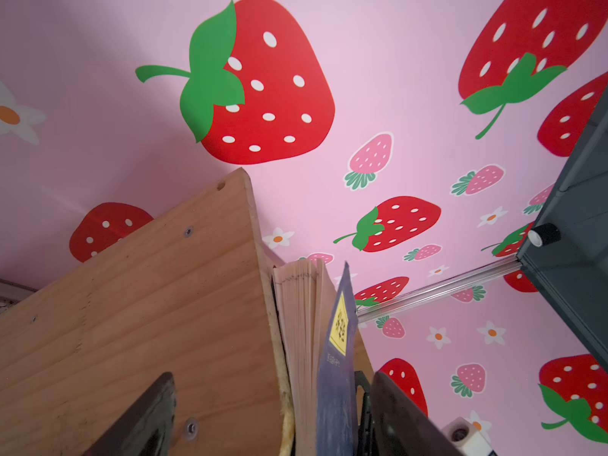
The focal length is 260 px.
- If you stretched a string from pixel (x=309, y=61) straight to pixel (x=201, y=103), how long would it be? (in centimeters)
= 12.6
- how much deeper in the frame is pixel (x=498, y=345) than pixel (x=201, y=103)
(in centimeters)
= 47.9
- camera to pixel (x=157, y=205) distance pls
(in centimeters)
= 36.5
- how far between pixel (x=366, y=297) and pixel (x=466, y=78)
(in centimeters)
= 61.2
